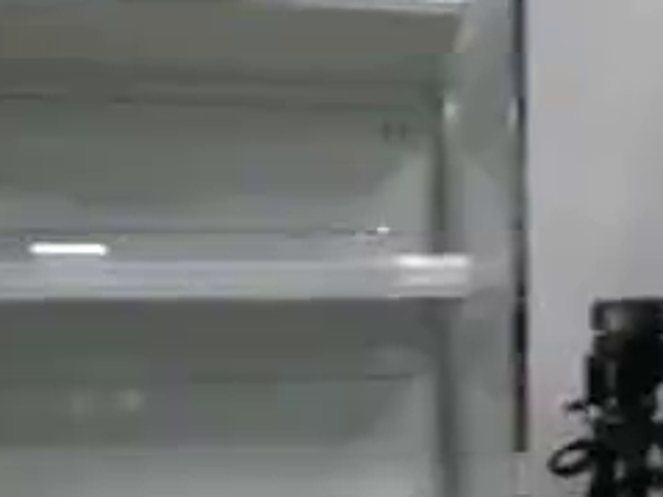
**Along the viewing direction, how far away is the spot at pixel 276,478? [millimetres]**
1388 mm

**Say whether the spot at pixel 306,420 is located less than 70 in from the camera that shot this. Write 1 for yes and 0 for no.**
1

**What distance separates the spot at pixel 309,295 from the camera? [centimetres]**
109.8 cm

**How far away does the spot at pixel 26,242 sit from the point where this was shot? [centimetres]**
144.7 cm

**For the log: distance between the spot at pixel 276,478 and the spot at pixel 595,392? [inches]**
19.6 in

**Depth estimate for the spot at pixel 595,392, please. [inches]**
49.7 in

